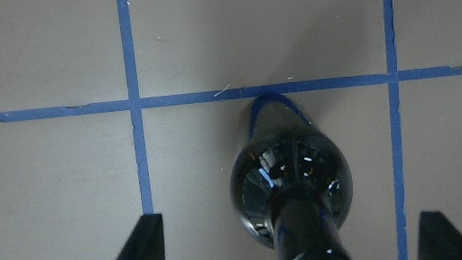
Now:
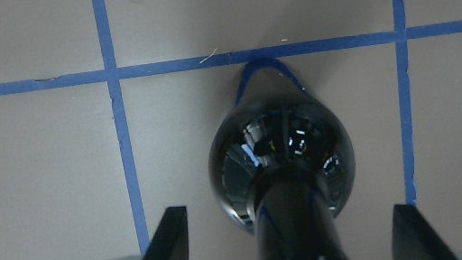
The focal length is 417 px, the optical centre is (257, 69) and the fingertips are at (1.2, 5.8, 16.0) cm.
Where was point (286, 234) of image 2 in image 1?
[299, 240]
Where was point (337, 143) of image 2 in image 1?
[338, 170]
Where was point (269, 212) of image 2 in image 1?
[285, 224]
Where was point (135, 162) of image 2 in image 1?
[151, 185]
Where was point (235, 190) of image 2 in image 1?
[254, 207]
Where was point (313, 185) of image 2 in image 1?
[320, 202]
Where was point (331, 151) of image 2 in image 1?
[333, 176]
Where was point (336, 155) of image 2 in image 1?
[337, 180]
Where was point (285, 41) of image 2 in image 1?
[291, 79]
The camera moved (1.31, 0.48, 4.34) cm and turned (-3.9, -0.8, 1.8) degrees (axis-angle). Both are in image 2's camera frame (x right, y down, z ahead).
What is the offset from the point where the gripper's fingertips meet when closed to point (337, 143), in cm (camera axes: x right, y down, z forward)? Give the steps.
In image 1: (338, 170)
Lens distortion: small
With the camera's turn undone = (338, 170) rotated by (3.9, 0.8, -1.8) degrees = (346, 138)
Shift in x = 346 - 337 = 9 px, too small to triangulate
Depth ~ 19.5 cm
Right of the camera = (x - centre x) * depth / focal length = (337 - 257) * 19.5 / 417 = 3.7 cm
Down from the camera = (y - centre y) * depth / focal length = (143 - 69) * 19.5 / 417 = 3.5 cm
From the fingertips = (right, down, depth) - fingertips = (3.7, 3.5, 19.5) - (1.2, 5.8, 16.0) = (2.5, -2.3, 3.5) cm
Would the fingertips close on that exact spot? no
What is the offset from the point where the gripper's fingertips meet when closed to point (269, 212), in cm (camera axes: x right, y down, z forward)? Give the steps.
In image 1: (285, 224)
Lens distortion: small
With the camera's turn undone = (285, 224) rotated by (3.9, 0.8, -1.8) degrees = (294, 192)
Shift in x = 294 - 269 = 25 px
Pixels from centre = 294 - 257 = 37 px
Depth = (focal length * move right - pixels from centre * move ahead) / shift = (417 * 1.31 - 37 * 4.34) / 25 = (546.27 - 160.58) / 25 = 385.69 / 25 = 15.4 cm
Right of the camera = (x - centre x) * depth / focal length = (269 - 257) * 15.4 / 417 = 0.4 cm
Down from the camera = (y - centre y) * depth / focal length = (212 - 69) * 15.4 / 417 = 5.3 cm
From the fingertips = (right, down, depth) - fingertips = (0.4, 5.3, 15.4) - (1.2, 5.8, 16.0) = (-0.8, -0.5, -0.6) cm
Would the fingertips close on that exact spot? yes
